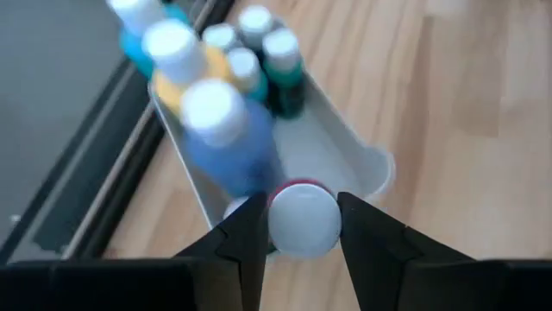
how far from the tray at 324,155 are the gripper tips right now
(in centimetres) Leave out the unit.
18.2
how far from the blue bottle at 228,139 are the gripper tips right now
(in centimetres) Leave out the unit.
5.0
how far from the white cap at 171,46 are the gripper tips right now
(in centimetres) Leave out the unit.
10.5
